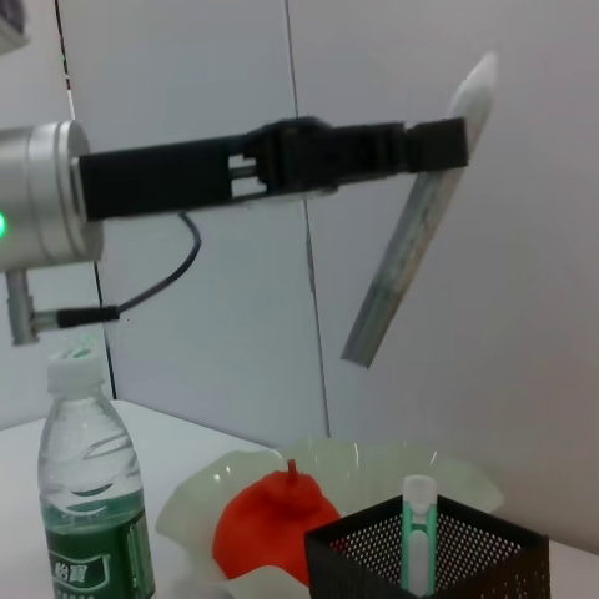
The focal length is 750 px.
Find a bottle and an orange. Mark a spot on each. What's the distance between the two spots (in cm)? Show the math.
Bottle: at (91, 498), depth ≈ 42.6 cm
Orange: at (271, 524), depth ≈ 47.8 cm
Gap in the image plane ≈ 10.9 cm
Depth gap = 47.8 - 42.6 = 5.2 cm
Distance = √(gap in the image plane² + depth gap²) = √(10.9² + 5.2²) = 12.1 cm
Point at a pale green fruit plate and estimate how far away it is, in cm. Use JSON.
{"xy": [374, 458], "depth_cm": 58.2}
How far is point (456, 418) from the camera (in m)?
0.572
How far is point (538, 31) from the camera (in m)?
0.468
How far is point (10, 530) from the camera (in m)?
0.640
